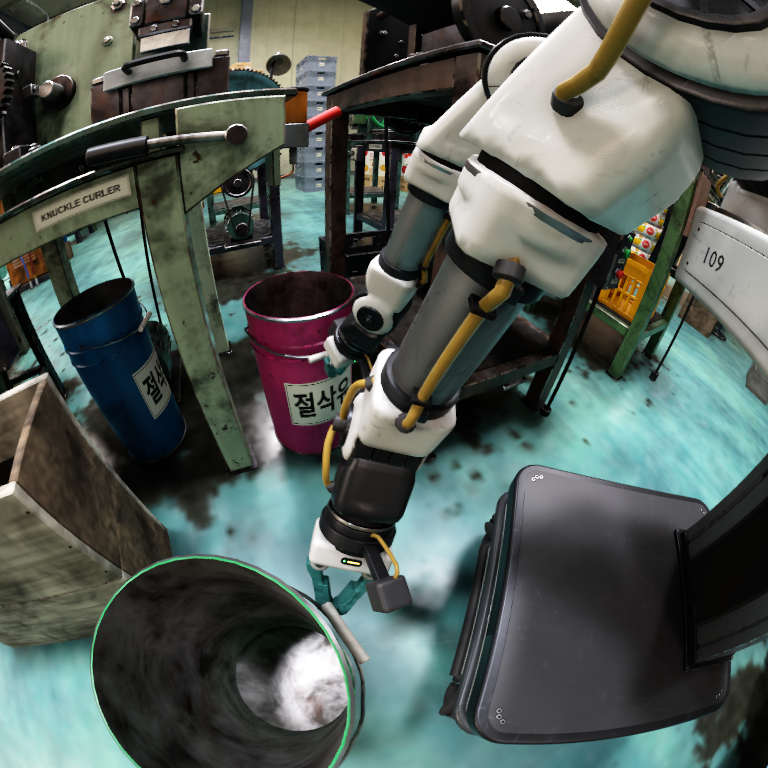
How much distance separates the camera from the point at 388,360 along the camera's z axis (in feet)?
0.68

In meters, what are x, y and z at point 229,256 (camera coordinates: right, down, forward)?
(-0.966, -0.797, 1.802)

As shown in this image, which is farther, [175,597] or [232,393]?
[232,393]

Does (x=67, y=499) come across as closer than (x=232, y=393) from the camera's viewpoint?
Yes

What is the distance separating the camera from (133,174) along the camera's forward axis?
27.7 centimetres

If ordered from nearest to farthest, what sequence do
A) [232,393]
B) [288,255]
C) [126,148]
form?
1. [126,148]
2. [232,393]
3. [288,255]

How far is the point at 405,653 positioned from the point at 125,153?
0.84 meters

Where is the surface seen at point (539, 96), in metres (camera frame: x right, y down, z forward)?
(0.051, -0.094, 0.070)

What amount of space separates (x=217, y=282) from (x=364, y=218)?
3.150 feet

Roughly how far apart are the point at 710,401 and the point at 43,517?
6.733ft

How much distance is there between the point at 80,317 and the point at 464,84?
863mm

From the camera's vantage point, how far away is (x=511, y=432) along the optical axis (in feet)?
2.77

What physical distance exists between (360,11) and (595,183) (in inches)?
323.11

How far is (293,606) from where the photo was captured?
0.945 feet

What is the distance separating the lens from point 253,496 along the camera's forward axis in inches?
25.87

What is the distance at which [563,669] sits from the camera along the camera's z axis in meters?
0.23

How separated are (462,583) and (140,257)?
2.81 meters

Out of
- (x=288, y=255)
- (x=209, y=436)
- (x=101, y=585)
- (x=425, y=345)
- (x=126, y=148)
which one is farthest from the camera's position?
(x=288, y=255)

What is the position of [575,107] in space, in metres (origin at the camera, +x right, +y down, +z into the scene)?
(0.057, -0.082, 0.061)

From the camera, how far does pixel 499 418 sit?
0.88 meters

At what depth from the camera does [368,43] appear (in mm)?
522

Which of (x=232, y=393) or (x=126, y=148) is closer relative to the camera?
(x=126, y=148)

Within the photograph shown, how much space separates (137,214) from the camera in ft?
12.38
